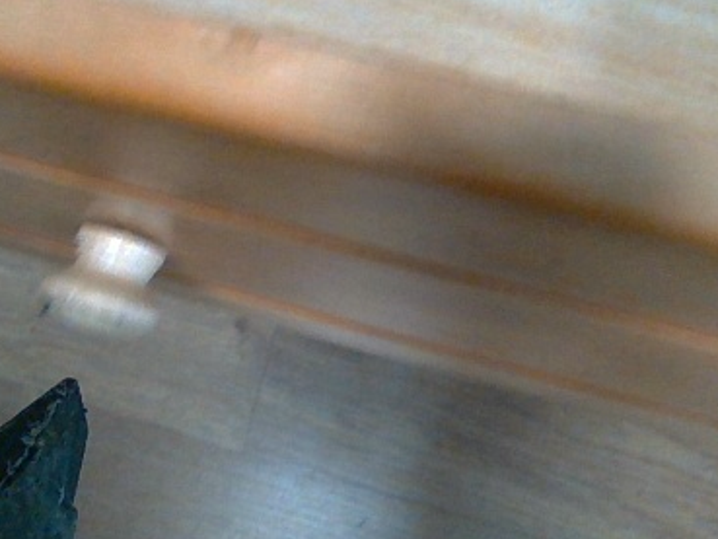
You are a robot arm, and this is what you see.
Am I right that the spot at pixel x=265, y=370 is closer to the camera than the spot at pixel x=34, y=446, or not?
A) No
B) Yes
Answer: A
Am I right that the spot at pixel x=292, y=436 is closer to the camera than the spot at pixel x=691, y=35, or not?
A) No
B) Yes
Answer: A
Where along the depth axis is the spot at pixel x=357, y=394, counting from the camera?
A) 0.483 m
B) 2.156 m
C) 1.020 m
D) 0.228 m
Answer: A
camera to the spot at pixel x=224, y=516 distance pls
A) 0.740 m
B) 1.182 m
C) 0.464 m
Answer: C
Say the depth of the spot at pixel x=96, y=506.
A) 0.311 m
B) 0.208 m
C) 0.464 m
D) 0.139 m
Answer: C
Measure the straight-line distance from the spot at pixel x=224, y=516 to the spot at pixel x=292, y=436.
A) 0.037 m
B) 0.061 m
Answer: B
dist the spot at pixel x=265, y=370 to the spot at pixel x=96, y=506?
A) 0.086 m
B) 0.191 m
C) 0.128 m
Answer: C
